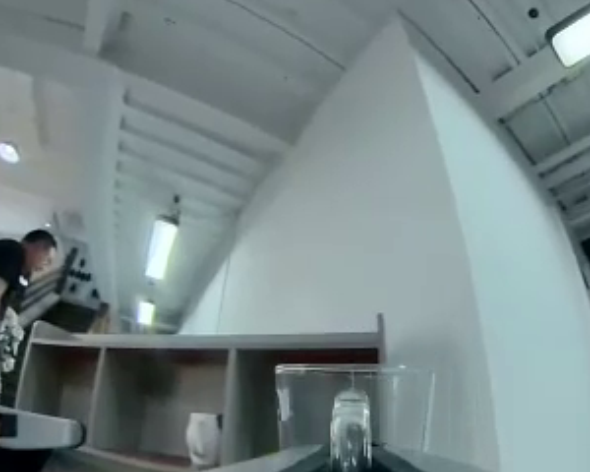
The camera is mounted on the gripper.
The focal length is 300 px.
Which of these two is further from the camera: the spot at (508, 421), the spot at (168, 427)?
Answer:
It's the spot at (168, 427).
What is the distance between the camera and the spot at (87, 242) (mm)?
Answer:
Approximately 3037 mm.
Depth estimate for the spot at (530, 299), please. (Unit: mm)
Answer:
597 mm from the camera.
